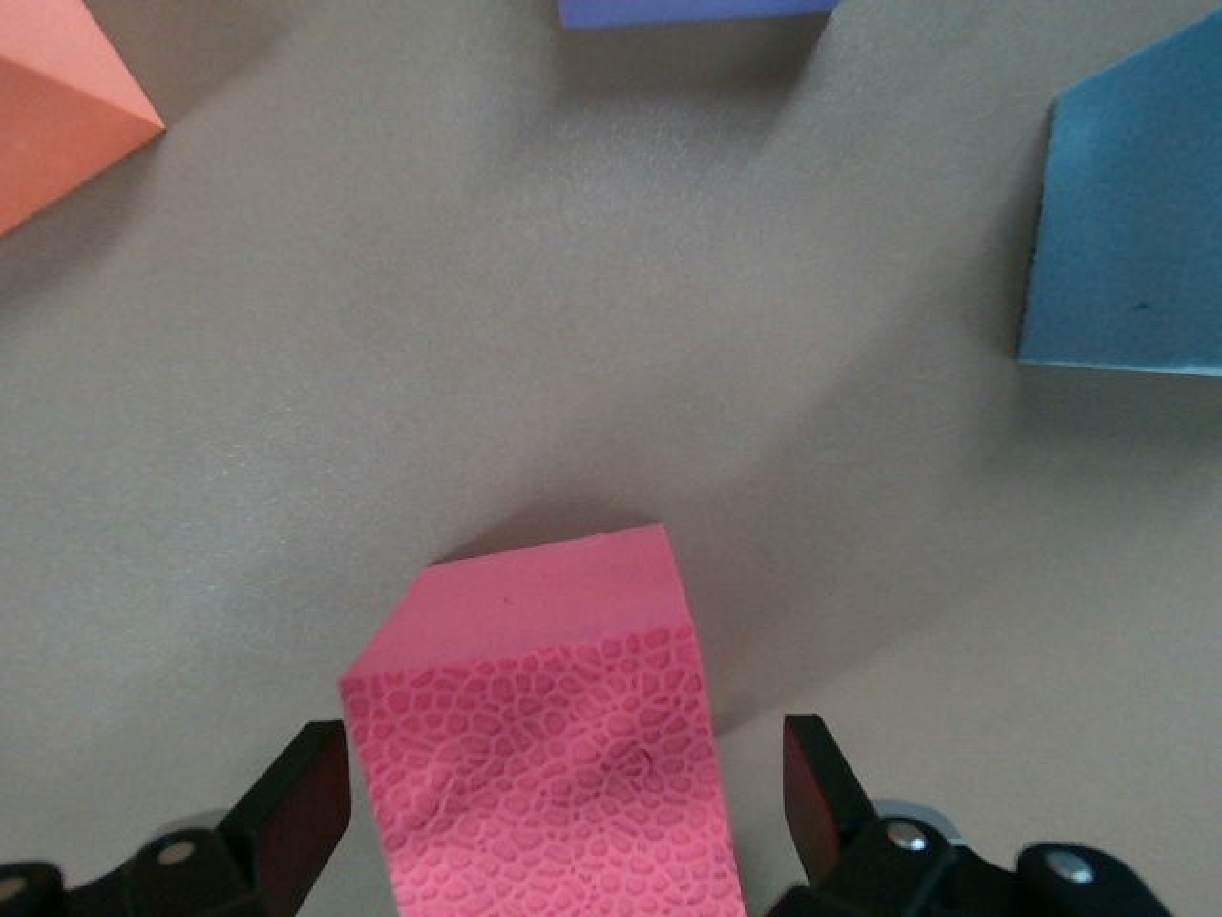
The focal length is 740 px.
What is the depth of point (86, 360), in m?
0.17
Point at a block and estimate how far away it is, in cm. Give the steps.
Location: (527, 705)
Edges: (368, 779), (708, 719)
Size in pixels = sqrt((708 - 368)^2 + (779 - 719)^2) = 345 px
Physical size ≈ 5.7 cm
Distance = focal length * physical size / size in pixels = 740 * 5.7 / 345 = 12.2 cm
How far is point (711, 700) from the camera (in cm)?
18.7
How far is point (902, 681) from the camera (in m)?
0.19
